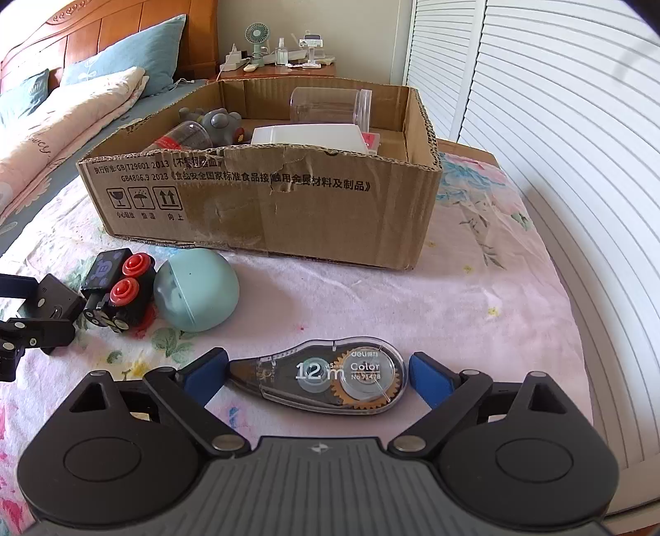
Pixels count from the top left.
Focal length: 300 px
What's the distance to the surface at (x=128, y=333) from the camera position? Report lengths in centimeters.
About 16.2 cm
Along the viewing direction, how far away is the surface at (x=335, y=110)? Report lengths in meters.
About 0.313 m
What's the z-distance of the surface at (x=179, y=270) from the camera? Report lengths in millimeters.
About 168 mm
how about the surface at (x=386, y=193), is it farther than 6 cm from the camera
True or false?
True
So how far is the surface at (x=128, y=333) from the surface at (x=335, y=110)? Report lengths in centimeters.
About 30.6 cm
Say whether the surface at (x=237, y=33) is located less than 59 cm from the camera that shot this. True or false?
False
